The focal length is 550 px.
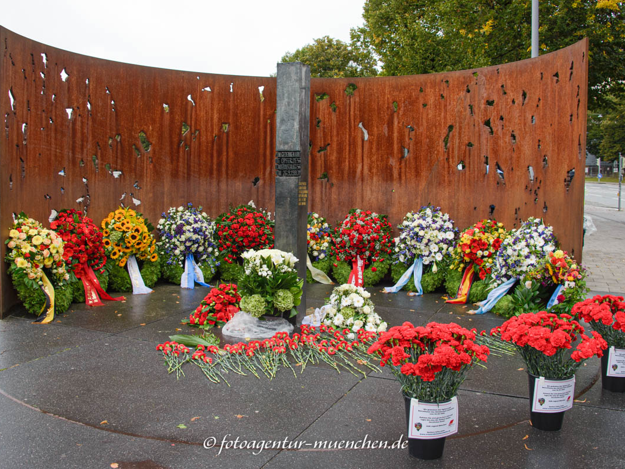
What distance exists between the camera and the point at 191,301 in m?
7.14

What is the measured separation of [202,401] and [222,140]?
589cm

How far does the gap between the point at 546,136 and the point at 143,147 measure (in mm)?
5788

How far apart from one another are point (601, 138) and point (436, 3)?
64.4 meters

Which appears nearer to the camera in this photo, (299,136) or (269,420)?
(269,420)

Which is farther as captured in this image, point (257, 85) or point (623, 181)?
point (623, 181)

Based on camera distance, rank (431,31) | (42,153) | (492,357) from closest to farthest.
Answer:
(492,357), (42,153), (431,31)

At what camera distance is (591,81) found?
15024 mm

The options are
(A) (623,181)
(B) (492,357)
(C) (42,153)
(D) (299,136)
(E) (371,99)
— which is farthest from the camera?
(A) (623,181)

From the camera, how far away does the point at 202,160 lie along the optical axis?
29.3ft

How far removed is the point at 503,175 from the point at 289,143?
3625mm

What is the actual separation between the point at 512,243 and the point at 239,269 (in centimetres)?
387

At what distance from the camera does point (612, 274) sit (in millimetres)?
9766

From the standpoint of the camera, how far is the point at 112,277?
24.6ft

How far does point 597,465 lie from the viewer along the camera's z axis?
115 inches

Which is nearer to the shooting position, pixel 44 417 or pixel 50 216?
pixel 44 417

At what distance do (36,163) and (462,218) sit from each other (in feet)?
19.4

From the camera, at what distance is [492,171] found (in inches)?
315

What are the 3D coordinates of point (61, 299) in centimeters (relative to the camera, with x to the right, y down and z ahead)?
(-289, 74, 630)

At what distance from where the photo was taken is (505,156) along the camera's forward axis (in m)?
7.85

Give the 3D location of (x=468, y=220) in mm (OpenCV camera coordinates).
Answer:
(2304, -213, 8195)

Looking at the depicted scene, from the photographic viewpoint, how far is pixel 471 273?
729 centimetres

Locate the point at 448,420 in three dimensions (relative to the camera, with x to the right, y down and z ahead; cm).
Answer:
(73, 99, 295)
